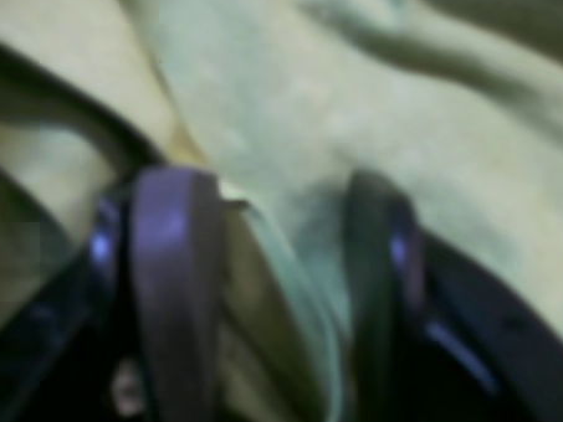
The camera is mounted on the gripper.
the point at <182, 101> camera range: 112 millimeters.
camera-to-point at <39, 236> distance: 113 millimeters.
Euclidean the point at <327, 252>–the point at <205, 106>: 31 millimeters.
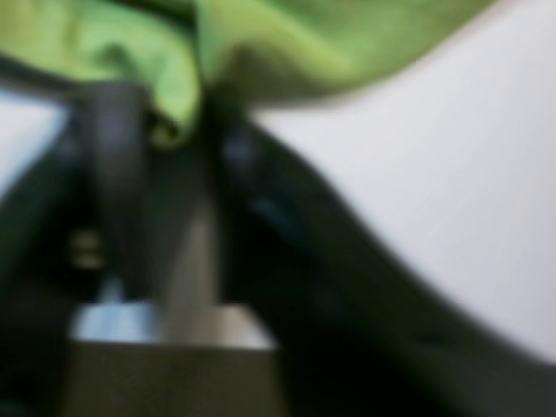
the point at <513, 23> camera range: 121 millimeters.
camera-to-point at <206, 38> distance: 95 millimeters.
Euclidean the point at <127, 34>–the point at <492, 15>: 79 millimeters.
